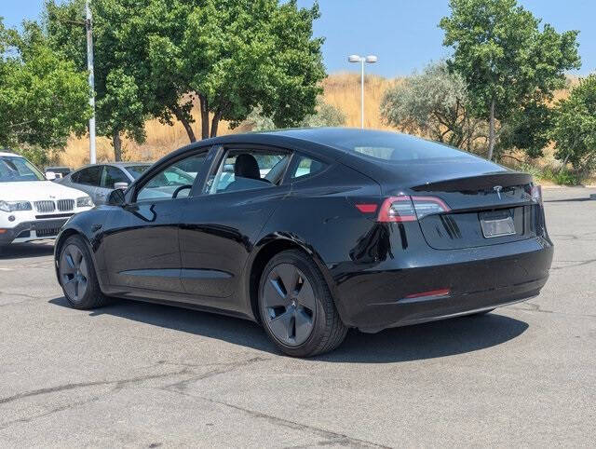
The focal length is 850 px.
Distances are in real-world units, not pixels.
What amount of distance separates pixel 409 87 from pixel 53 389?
1865 inches

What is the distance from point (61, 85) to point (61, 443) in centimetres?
2426

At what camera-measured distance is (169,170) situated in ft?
24.6

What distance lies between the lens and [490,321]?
696 cm

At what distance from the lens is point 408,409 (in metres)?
4.67

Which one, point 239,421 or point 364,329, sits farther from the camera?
point 364,329

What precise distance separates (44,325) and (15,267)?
4.68 metres

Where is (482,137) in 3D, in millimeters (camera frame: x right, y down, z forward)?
(10741, -5059, 49656)

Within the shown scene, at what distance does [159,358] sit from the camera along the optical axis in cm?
612

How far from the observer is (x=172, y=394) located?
5.14 metres

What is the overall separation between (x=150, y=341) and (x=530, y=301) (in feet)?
11.7

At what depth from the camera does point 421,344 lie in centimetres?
623

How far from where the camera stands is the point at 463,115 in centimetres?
5066

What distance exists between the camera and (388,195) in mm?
5508

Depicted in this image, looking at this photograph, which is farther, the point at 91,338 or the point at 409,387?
the point at 91,338

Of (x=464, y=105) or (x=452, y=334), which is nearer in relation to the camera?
(x=452, y=334)

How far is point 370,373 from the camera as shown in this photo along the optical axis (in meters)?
5.49

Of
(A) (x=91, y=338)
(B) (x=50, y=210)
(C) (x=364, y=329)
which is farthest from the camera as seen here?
(B) (x=50, y=210)

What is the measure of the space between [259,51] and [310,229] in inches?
1085

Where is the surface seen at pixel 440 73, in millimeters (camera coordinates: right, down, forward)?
(8410, -8904, 50281)

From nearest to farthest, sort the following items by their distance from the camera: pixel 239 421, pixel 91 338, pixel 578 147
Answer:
pixel 239 421, pixel 91 338, pixel 578 147

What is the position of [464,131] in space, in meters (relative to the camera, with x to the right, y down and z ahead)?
(9.62, -5.36, 49.47)

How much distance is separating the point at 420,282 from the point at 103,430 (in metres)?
2.17
